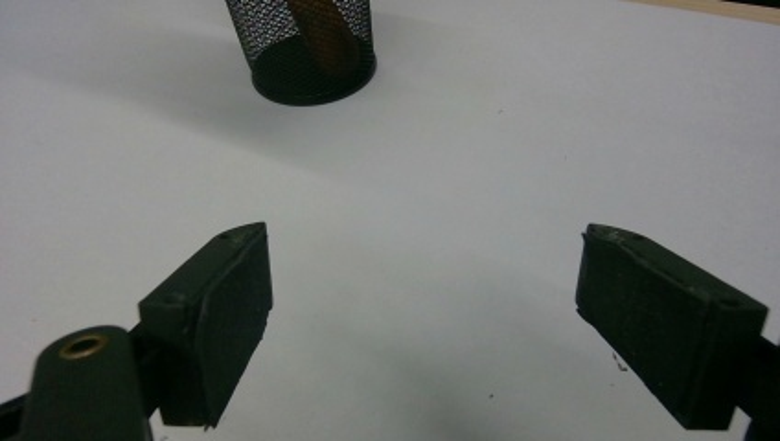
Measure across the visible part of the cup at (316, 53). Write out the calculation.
Physical span ≈ 7.8 cm
Edges: (243, 53), (374, 53)
Span in the image = 374 - 243 = 131 px
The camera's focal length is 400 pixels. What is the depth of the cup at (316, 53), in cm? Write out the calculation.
Distance from the camera = focal length * physical span / span in the image = 400 * 7.8 / 131 = 23.8 cm
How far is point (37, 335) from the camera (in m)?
0.158
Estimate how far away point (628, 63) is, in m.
0.257
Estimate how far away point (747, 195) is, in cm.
18.5
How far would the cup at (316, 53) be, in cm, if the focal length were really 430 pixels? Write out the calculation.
Distance from the camera = focal length * physical span / span in the image = 430 * 7.8 / 131 = 25.6 cm
